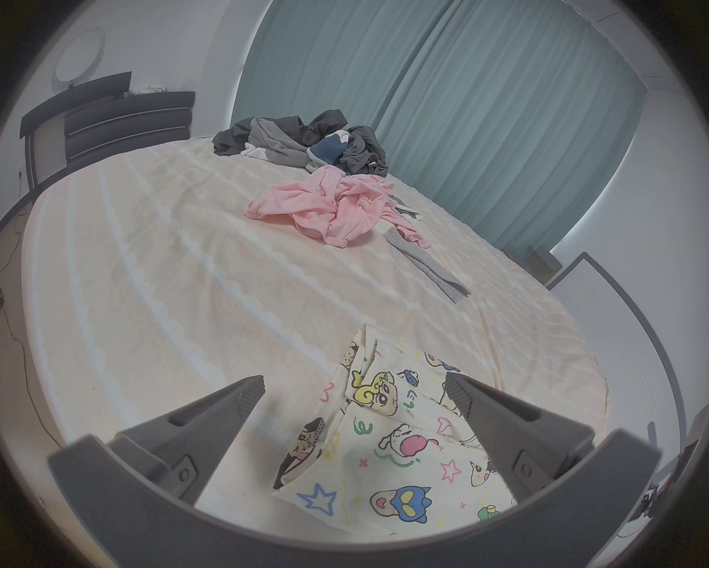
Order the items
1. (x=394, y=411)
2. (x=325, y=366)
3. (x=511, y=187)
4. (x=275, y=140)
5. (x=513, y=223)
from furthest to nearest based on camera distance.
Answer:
1. (x=513, y=223)
2. (x=511, y=187)
3. (x=275, y=140)
4. (x=325, y=366)
5. (x=394, y=411)

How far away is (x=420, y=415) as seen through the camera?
15.2cm

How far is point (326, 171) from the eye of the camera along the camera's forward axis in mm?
347

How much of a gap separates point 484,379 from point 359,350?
9.15 inches

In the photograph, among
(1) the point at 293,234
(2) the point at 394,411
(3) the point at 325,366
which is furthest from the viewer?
(1) the point at 293,234

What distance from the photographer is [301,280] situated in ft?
0.782

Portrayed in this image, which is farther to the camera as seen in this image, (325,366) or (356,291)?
(356,291)

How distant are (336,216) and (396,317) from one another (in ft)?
0.686

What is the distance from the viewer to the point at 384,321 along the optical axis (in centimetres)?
24.8

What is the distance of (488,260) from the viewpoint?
2.496 ft

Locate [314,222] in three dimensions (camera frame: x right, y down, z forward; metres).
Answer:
(-0.064, -0.099, 0.294)

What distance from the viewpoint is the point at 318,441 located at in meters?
0.119

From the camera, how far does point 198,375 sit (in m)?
0.120

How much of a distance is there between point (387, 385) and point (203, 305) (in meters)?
0.193

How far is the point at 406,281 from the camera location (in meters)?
0.333

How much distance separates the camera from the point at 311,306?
0.719ft

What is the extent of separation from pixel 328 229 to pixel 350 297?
0.400 feet

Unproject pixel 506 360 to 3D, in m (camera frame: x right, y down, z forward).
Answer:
(0.310, 0.155, 0.309)

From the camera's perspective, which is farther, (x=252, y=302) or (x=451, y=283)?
(x=451, y=283)

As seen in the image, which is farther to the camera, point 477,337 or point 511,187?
point 511,187

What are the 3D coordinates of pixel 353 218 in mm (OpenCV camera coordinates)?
(-2, -113, 320)

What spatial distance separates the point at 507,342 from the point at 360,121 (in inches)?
62.75

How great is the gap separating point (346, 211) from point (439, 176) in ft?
4.187
